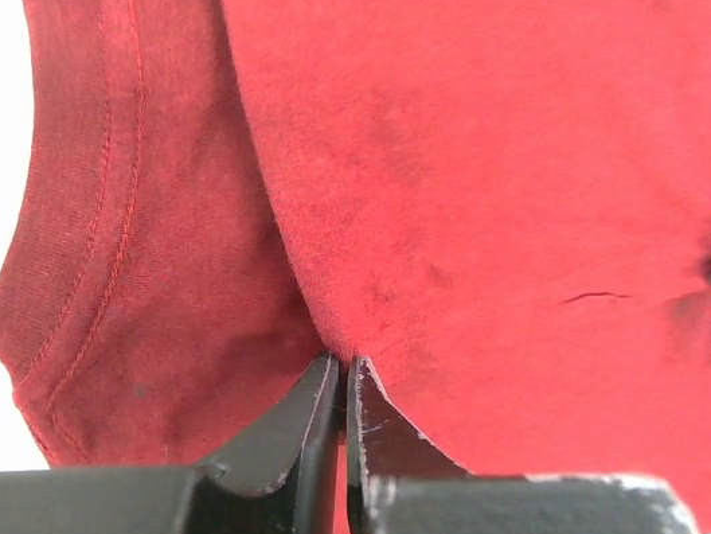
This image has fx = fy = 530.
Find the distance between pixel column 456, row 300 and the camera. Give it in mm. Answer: 175mm
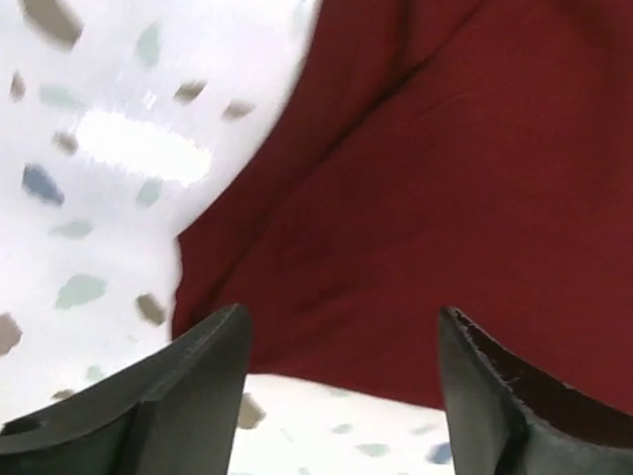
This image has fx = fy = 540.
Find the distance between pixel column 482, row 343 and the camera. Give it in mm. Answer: 109mm
